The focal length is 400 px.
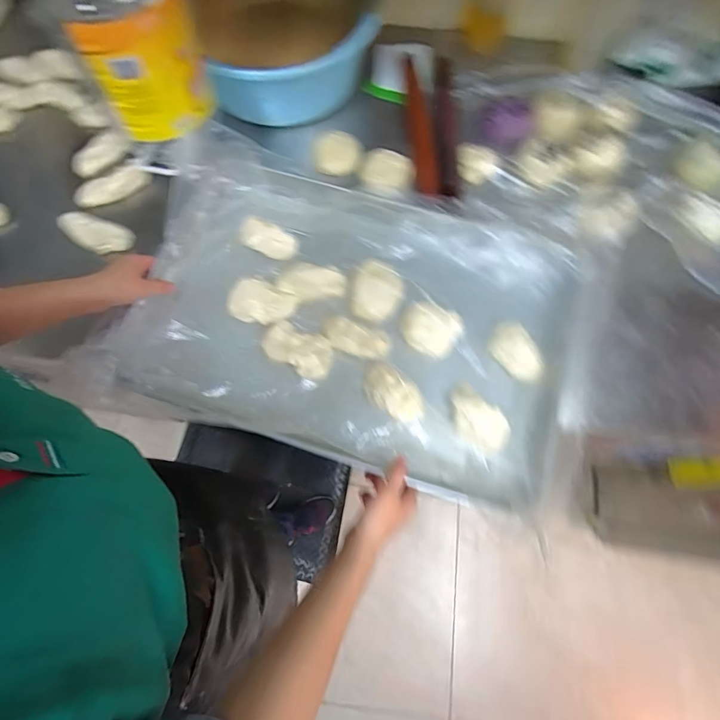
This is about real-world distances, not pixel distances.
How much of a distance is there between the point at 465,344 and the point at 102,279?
0.50 metres

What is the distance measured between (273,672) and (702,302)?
74.9 cm

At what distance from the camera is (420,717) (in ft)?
3.89

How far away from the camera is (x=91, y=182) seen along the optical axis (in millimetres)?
677

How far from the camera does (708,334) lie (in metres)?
0.60

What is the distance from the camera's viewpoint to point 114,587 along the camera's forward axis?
0.22 metres

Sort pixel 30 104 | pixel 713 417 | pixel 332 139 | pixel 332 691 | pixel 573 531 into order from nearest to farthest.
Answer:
pixel 713 417, pixel 332 139, pixel 30 104, pixel 332 691, pixel 573 531

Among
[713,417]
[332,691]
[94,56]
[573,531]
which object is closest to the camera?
[94,56]

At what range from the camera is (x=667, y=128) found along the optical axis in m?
0.68

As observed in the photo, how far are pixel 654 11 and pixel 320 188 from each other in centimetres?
73.0

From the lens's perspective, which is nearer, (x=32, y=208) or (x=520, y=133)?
(x=520, y=133)

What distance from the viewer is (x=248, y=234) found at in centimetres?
63.0

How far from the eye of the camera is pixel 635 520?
3.307 ft

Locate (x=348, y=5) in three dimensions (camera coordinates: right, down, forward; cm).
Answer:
(-2.3, -69.2, 77.1)

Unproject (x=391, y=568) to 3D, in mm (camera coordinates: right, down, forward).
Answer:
(103, 671, 1270)

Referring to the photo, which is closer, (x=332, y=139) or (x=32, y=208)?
(x=332, y=139)

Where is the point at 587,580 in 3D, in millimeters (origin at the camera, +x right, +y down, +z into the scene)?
(721, 699, 1254)

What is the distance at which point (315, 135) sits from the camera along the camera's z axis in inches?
28.34

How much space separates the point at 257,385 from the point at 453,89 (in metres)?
0.67

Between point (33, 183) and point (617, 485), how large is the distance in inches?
60.89

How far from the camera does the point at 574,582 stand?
125.8 cm

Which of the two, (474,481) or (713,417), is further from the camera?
(713,417)

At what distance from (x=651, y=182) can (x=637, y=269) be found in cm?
15.6
